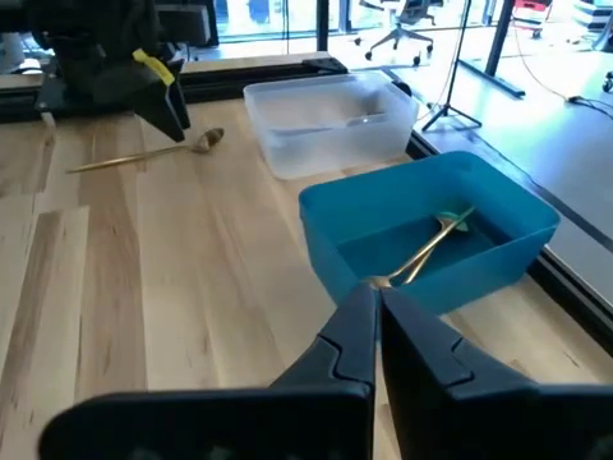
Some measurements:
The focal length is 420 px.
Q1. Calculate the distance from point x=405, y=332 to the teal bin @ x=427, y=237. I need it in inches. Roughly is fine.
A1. 13 in

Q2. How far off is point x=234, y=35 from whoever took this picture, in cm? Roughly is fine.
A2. 328 cm

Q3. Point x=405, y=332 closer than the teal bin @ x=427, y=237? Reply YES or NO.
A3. YES

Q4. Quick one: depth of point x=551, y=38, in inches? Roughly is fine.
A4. 145 in

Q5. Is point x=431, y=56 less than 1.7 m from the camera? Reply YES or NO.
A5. NO

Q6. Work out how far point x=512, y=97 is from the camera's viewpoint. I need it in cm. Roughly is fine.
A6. 289 cm

